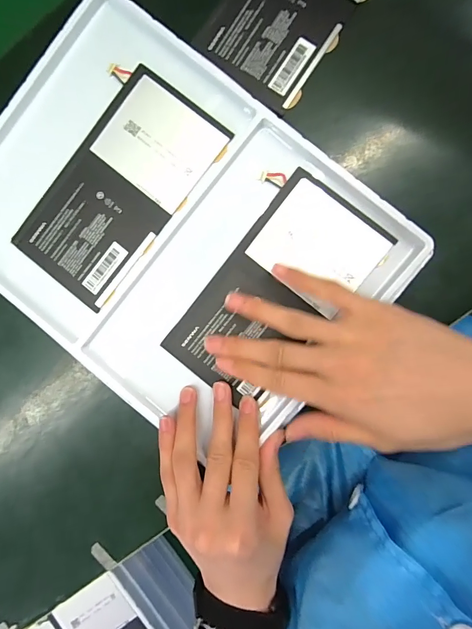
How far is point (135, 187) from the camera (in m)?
0.280
